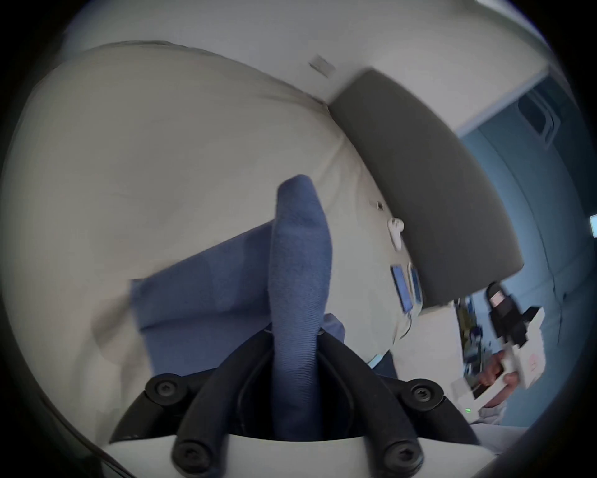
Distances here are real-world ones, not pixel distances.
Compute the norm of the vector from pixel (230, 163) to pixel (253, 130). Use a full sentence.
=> Pixel (230, 163) and pixel (253, 130) are 17.2 centimetres apart.
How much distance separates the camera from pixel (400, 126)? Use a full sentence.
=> The depth of pixel (400, 126) is 68.1 centimetres.
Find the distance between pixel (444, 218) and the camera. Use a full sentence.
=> In this image, the depth of pixel (444, 218) is roughly 57.6 centimetres.
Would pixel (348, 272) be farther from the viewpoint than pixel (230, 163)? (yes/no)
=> yes
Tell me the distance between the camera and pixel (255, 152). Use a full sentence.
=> Pixel (255, 152) sits 36.8 centimetres from the camera.
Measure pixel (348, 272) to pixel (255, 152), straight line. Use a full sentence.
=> Going straight from pixel (348, 272) to pixel (255, 152) covers 34.6 centimetres.
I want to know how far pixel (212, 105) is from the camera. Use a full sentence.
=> The depth of pixel (212, 105) is 35.0 centimetres.
